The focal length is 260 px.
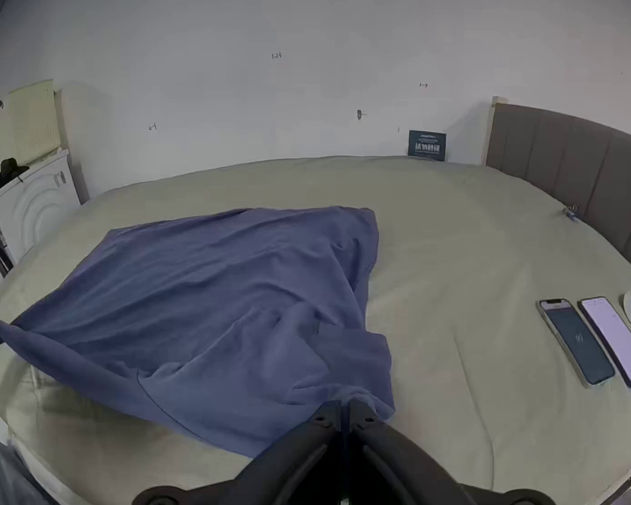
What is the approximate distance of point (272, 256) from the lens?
0.313m

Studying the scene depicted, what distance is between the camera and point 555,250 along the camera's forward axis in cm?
34.0

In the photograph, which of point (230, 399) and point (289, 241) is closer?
point (230, 399)

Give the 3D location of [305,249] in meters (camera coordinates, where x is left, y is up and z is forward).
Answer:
(0.012, 0.003, 0.308)

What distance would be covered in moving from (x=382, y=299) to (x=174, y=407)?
0.243m

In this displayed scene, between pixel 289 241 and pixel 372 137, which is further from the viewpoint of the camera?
pixel 372 137

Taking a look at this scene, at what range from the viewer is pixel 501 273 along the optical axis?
0.310m

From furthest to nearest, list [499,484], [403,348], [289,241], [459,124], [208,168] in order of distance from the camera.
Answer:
1. [208,168]
2. [459,124]
3. [289,241]
4. [403,348]
5. [499,484]

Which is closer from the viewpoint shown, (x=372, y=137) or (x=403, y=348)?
(x=403, y=348)

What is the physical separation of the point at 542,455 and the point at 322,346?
0.756ft

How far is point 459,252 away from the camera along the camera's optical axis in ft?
1.184

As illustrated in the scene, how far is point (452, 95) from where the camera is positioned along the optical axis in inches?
35.40

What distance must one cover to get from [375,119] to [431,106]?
25.5cm

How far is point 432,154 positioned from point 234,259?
1.060 meters

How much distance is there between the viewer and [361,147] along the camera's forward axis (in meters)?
1.073

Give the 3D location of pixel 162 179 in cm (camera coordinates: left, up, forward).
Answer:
(73.8, 37.0, 110.1)

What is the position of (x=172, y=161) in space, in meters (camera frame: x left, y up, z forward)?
(0.711, 0.462, 1.130)

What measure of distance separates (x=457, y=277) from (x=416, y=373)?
16.6 cm

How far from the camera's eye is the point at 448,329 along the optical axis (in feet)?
0.807

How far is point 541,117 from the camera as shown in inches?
21.51

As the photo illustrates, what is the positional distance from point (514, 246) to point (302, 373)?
41.7 centimetres

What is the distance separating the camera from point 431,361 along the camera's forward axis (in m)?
0.217

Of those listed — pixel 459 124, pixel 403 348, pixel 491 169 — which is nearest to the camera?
pixel 403 348
